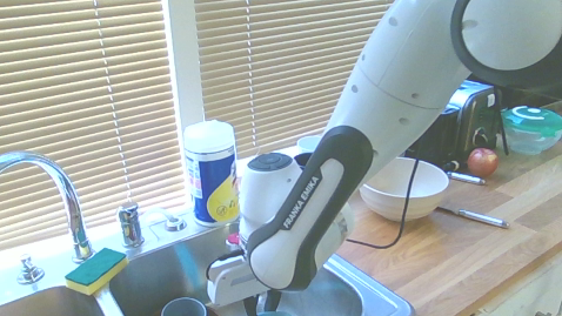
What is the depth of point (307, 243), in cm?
55.5
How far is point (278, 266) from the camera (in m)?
0.58
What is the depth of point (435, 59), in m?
0.45
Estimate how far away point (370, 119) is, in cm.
49.5
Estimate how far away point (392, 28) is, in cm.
46.4
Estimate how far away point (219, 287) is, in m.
0.74
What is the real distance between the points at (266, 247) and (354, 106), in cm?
20.8
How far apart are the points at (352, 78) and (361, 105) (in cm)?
3.8
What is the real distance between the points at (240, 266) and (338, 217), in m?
0.19
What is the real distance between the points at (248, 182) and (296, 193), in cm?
14.7
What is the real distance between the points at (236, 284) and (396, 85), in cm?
43.3
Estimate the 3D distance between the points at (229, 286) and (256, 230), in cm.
18.9
